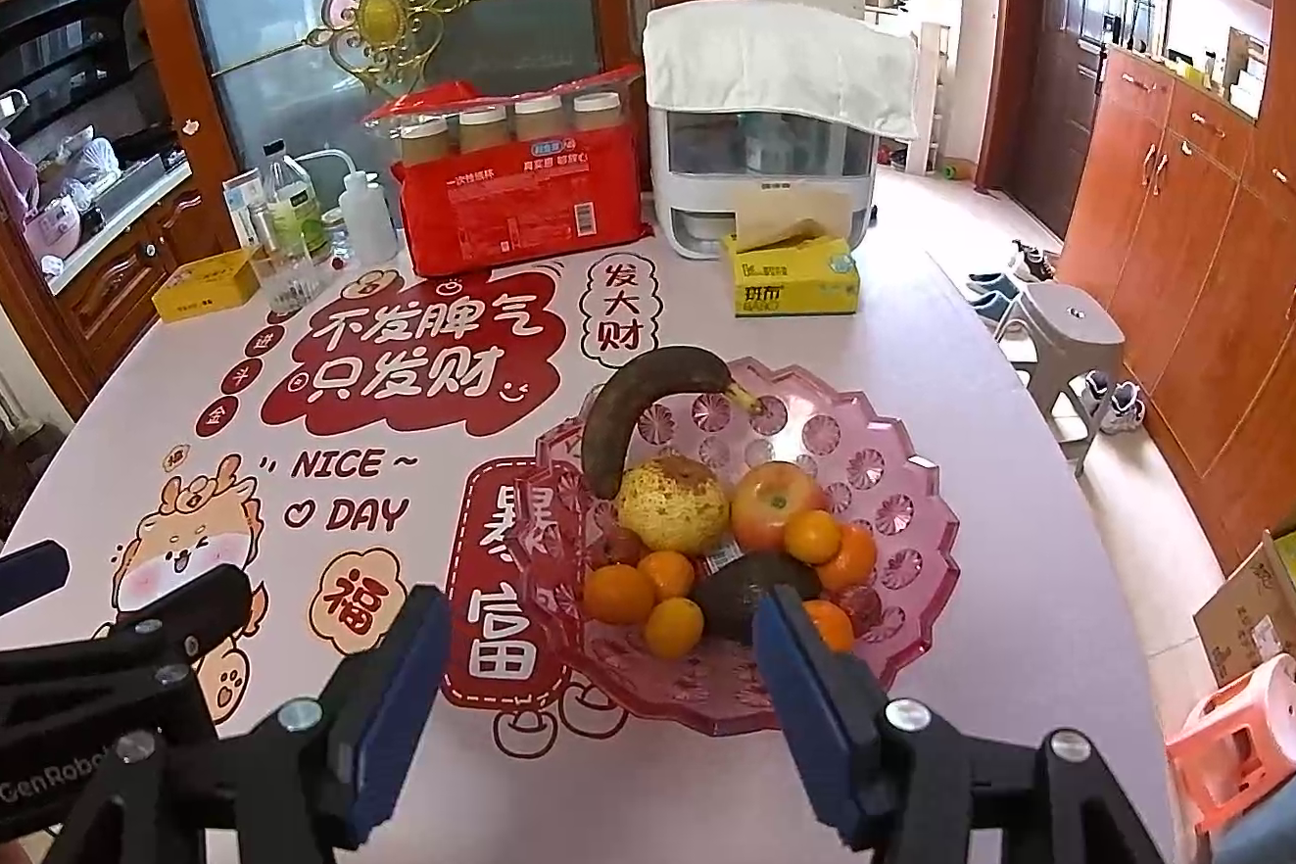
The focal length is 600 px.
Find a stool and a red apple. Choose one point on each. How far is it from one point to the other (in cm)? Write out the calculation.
Stool: at (1076, 337), depth ≈ 102.9 cm
Red apple: at (771, 492), depth ≈ 37.2 cm
Difference across the image ≈ 100.2 cm
Depth difference = 102.9 - 37.2 = 65.7 cm
Distance = sqrt(difference across the image^2 + depth difference^2) = sqrt(100.2^2 + 65.7^2) = 119.8 cm
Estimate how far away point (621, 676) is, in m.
0.288
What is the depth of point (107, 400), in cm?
62.8
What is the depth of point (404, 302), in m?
0.680
